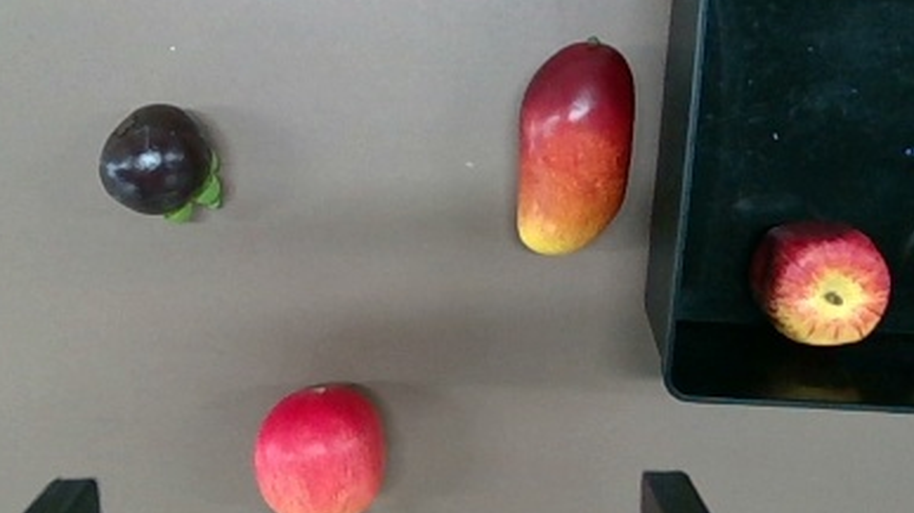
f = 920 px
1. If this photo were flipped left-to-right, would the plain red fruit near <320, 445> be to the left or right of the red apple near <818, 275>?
Right.
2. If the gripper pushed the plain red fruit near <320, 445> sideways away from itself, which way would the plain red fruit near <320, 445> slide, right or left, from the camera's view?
Left.
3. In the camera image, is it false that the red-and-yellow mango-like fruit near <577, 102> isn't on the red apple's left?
Yes.
